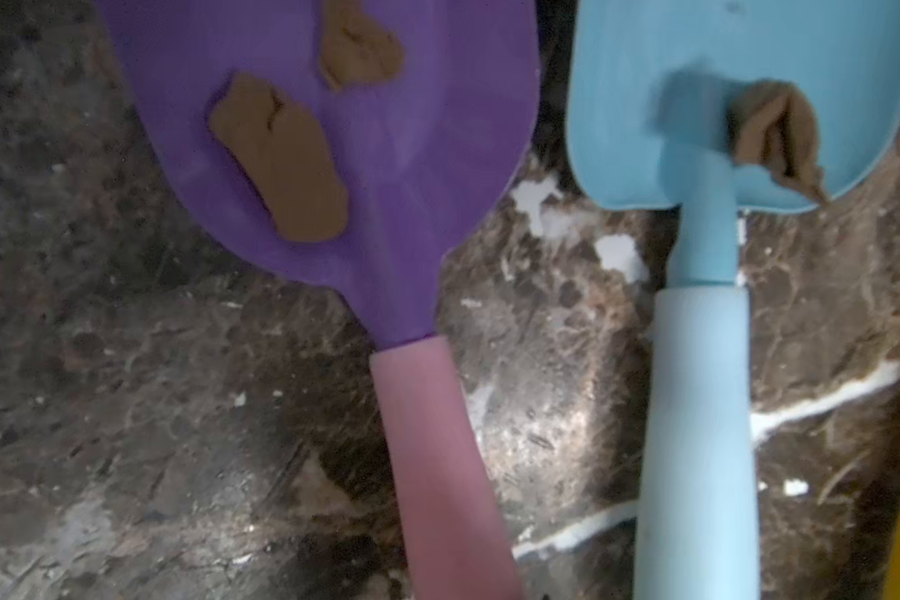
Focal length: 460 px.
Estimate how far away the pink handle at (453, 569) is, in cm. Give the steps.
Real size ≈ 2.0 cm
Opposite edges: (410, 579), (512, 557)
Size in pixels = √((512 - 410)² + (579 - 557)²) = 104 px
Depth = focal length × real size / size in pixels = 460 × 2.0 / 104 = 8.8 cm
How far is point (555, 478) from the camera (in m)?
0.113
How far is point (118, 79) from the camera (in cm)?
8.9
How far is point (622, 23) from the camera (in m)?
0.087
